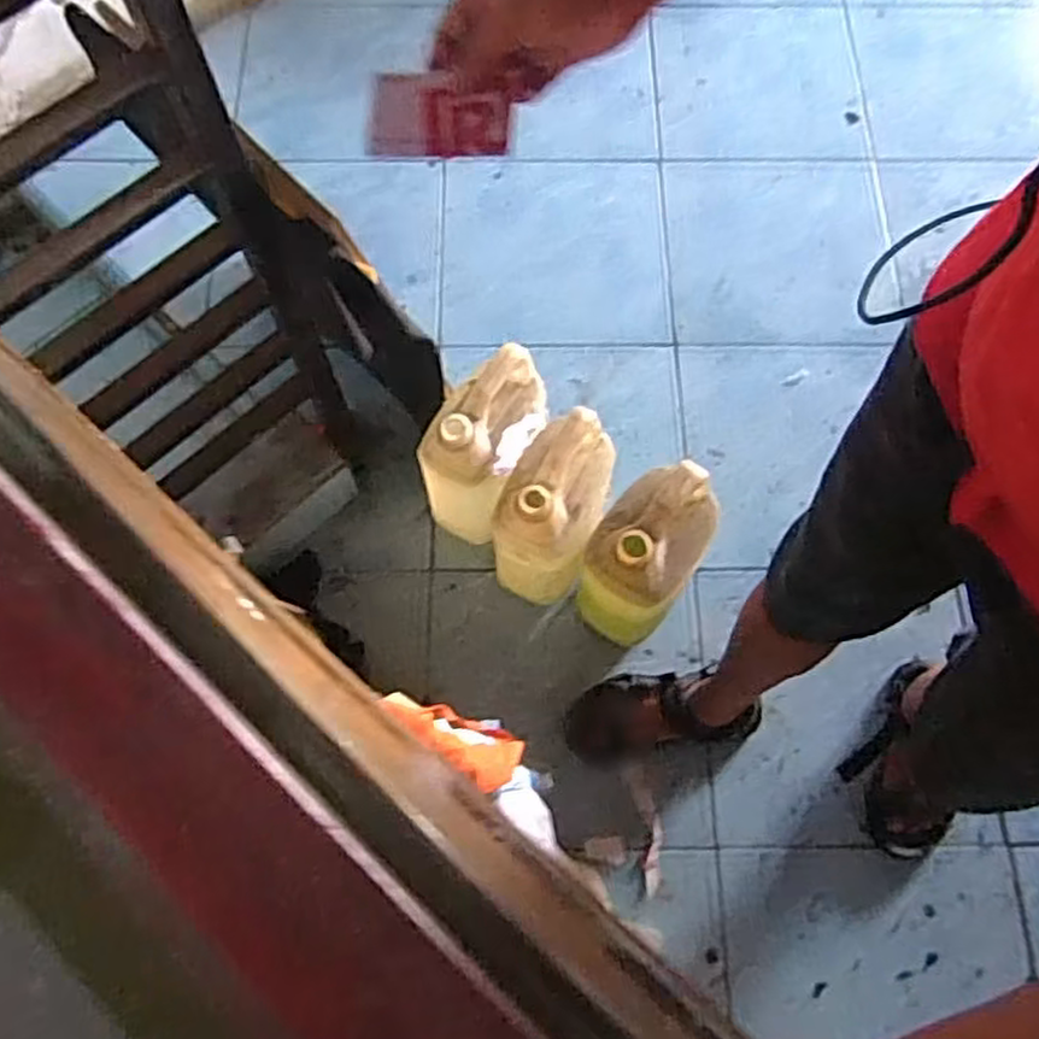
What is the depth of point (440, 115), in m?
0.496
